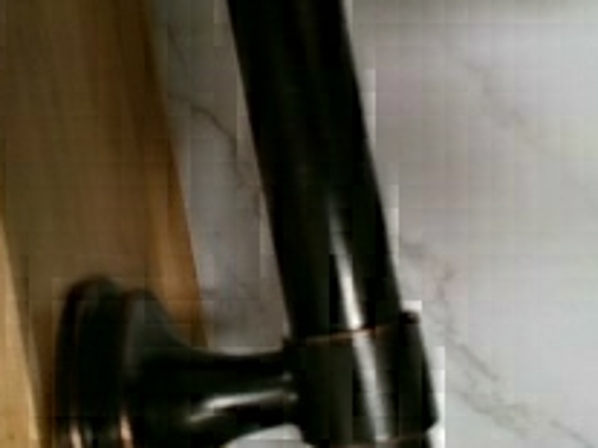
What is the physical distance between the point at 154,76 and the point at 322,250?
0.343ft

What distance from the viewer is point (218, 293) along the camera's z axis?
249mm

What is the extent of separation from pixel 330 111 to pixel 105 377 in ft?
0.20

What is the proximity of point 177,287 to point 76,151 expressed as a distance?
69 millimetres

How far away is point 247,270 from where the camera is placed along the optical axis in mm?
249

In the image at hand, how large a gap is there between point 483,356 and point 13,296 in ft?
0.51

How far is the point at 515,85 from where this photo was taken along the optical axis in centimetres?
24.3

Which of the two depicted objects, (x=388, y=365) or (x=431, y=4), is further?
(x=431, y=4)

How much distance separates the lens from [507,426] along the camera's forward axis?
0.25m

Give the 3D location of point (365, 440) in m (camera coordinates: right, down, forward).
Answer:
(0.011, 0.037, 0.155)

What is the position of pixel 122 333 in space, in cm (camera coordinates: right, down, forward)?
(-3.1, 1.9, 15.5)

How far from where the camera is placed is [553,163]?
24.3cm

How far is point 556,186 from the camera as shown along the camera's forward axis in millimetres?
243

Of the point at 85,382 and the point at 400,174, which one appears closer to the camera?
the point at 85,382

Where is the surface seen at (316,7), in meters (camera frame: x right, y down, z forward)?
(0.003, -0.039, 0.157)

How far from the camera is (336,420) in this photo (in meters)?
0.16

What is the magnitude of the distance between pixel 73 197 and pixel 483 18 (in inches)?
5.20

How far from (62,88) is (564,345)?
0.15 m

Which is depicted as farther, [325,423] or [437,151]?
[437,151]

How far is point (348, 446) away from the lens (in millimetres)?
156

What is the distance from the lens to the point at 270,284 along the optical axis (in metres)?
0.25
